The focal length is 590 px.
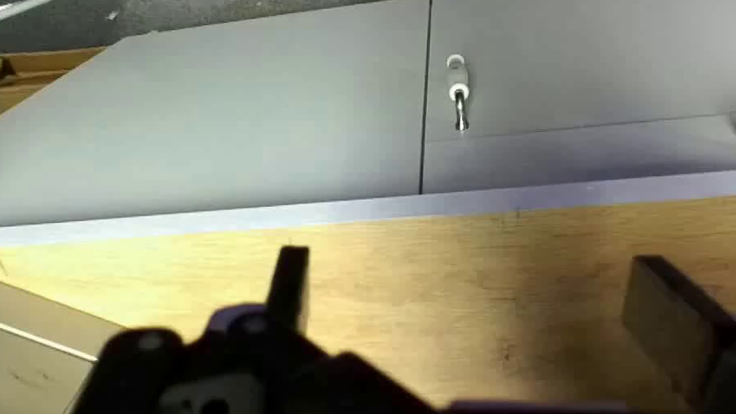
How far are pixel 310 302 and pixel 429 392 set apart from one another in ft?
0.393

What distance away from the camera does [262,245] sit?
39.0cm

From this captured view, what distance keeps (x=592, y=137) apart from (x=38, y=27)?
1.166 metres

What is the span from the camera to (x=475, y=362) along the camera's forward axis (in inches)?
16.98

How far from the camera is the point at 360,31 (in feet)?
2.769

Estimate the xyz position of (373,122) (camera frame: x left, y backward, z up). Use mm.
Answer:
(-4, -546, 77)

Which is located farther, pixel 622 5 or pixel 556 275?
pixel 622 5

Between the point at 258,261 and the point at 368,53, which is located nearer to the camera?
the point at 258,261

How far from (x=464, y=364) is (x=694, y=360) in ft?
1.026

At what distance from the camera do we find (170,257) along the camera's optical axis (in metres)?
0.401

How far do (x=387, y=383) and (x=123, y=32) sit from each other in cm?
126.1

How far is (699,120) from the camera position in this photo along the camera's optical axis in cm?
46.2

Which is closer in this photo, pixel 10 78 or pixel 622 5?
pixel 622 5

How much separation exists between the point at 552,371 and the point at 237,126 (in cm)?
36.2

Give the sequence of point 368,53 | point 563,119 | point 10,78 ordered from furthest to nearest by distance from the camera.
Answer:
point 10,78, point 368,53, point 563,119

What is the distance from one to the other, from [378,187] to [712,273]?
0.722 ft

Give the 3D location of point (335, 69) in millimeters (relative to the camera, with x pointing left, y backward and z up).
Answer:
(39, -706, 163)

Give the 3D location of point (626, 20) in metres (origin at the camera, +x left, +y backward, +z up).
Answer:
(-0.297, -0.705, 0.215)

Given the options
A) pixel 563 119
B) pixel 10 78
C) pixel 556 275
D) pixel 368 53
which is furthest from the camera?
pixel 10 78

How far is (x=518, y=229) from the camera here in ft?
1.214

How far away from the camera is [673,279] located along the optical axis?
0.145 m

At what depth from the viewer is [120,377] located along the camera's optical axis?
97mm

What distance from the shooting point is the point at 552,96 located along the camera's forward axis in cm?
54.0
